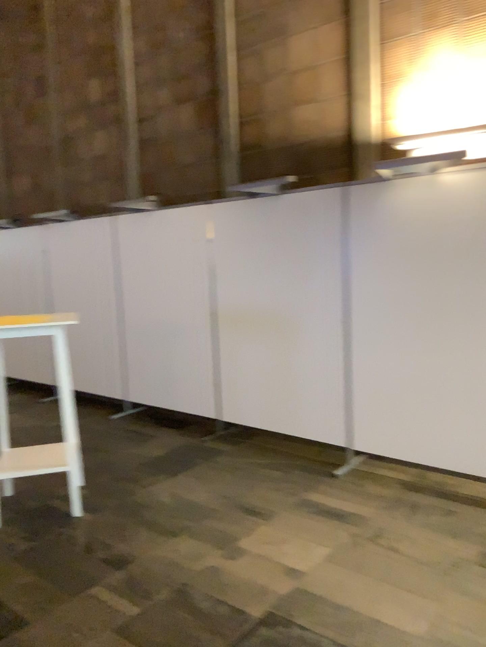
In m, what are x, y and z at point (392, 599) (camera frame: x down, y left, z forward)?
(1.20, -0.64, 2.32)

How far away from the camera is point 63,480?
147 inches

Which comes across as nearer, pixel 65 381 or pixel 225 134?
pixel 65 381

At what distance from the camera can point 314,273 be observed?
12.4ft

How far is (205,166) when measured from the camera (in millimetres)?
4621

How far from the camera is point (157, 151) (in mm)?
4949

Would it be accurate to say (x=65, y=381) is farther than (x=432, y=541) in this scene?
Yes

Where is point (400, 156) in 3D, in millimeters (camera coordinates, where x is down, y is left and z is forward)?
(-1046, -988, 3400)

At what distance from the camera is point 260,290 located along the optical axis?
4.09m

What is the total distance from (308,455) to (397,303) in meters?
1.34

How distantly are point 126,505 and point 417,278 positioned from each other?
227 cm

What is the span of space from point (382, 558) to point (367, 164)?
2.46 metres

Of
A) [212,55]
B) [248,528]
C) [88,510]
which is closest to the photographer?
[248,528]

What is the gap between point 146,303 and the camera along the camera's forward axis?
4.91 meters

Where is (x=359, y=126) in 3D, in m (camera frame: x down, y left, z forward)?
(-1.34, -0.79, 3.68)

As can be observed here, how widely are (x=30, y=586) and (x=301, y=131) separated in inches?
132

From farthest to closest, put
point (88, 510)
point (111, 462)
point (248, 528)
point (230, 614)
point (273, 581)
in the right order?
point (111, 462)
point (88, 510)
point (248, 528)
point (273, 581)
point (230, 614)

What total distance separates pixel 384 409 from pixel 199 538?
147 centimetres

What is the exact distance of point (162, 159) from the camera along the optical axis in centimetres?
493

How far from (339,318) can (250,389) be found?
3.33 feet

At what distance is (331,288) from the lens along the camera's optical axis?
3707 millimetres

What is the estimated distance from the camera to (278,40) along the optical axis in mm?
4000

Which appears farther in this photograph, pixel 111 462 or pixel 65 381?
pixel 111 462
